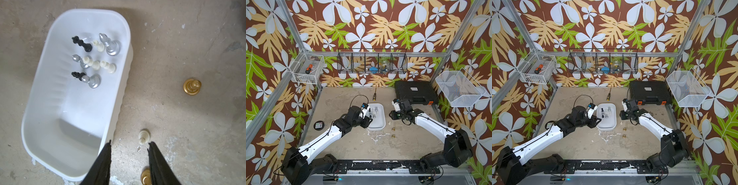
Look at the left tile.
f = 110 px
- the storage box at (39,82) sideways correction (inches; use signs: + is right): -7
- forward fingertip travel left to the storage box at (39,82) (inches): 5
